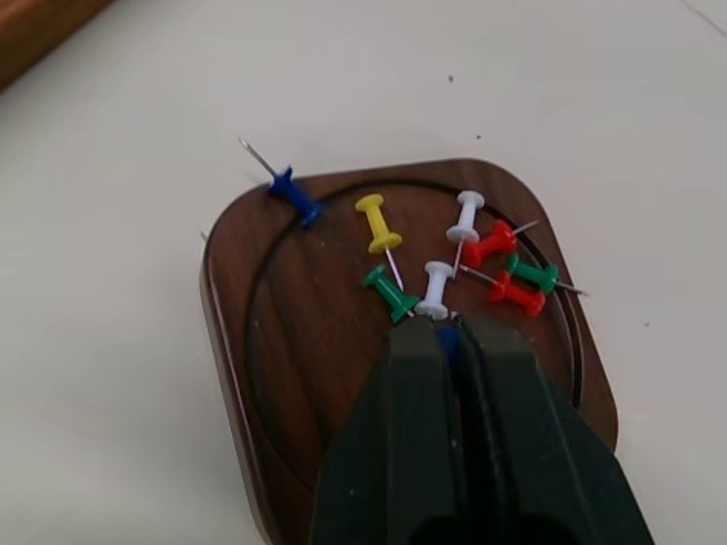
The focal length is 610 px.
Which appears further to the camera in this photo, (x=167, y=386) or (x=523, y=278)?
(x=523, y=278)

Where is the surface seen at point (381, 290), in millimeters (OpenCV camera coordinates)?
(4, 4, 143)

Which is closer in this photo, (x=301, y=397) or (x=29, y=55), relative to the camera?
(x=301, y=397)

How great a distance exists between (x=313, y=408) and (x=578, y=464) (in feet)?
0.247

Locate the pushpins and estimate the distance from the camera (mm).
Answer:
[439,270], 149 mm

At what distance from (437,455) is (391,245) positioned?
0.091 metres

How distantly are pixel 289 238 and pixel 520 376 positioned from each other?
0.081 m

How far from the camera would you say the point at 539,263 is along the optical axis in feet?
0.528

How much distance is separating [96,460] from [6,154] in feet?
0.238

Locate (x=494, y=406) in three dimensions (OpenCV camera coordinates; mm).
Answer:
(15, 16, 69)

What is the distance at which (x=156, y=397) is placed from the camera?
0.132 metres

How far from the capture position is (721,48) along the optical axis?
0.793 feet

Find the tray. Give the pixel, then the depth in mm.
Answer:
(286,402), 129 mm

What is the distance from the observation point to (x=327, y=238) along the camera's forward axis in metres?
0.145

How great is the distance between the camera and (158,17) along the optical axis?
0.161 meters

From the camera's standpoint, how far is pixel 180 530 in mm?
124

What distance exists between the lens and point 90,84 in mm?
150

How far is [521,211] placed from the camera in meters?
0.165

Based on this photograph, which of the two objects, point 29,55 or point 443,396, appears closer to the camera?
point 443,396
